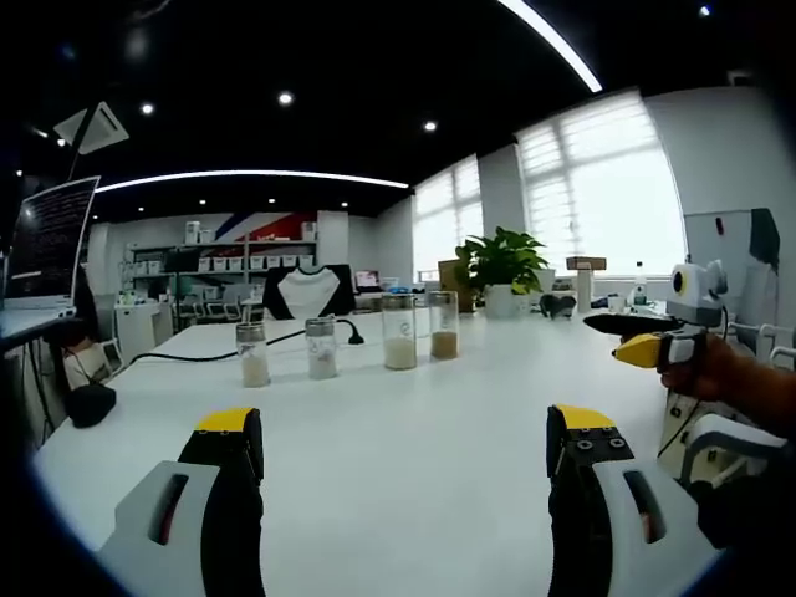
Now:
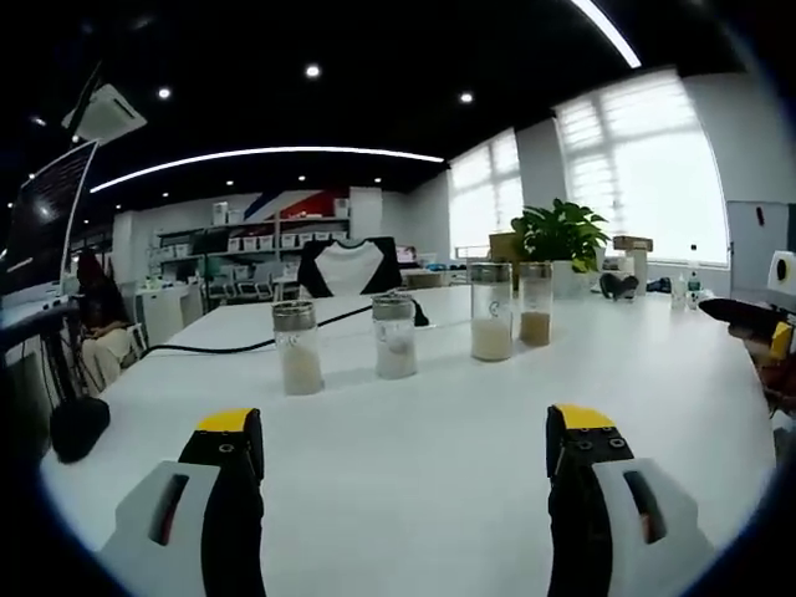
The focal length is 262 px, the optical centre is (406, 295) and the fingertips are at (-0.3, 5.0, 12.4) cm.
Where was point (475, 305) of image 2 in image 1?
[386, 326]
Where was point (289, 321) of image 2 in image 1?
[246, 336]
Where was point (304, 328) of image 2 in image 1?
[256, 341]
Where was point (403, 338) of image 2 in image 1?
[327, 350]
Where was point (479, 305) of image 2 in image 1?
[390, 326]
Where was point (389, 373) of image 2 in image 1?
[317, 376]
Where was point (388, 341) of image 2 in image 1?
[318, 352]
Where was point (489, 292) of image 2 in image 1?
[400, 316]
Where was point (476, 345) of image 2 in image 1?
[389, 357]
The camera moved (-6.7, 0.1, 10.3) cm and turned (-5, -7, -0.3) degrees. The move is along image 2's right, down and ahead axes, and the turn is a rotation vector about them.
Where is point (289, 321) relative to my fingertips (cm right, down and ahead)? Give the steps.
Same point in image 1: (246, 336)
Lens distortion: too large to triangulate
Estimated depth ≈ 22.6 cm
Right of the camera ≈ -10.9 cm
Down from the camera ≈ 2.4 cm
From the fingertips = (right, down, depth) - fingertips = (-10.9, 2.4, 22.6) - (-0.3, 5.0, 12.4) = (-10.6, -2.6, 10.2) cm
Between the fingers? no
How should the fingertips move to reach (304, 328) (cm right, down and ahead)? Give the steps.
Same point in image 1: (256, 341)
Lens distortion: too large to triangulate
Estimated depth ≈ 23.2 cm
Right of the camera ≈ -9.6 cm
Down from the camera ≈ 3.0 cm
From the fingertips = (right, down, depth) - fingertips = (-9.6, 3.0, 23.2) - (-0.3, 5.0, 12.4) = (-9.3, -2.0, 10.8) cm
Between the fingers? no
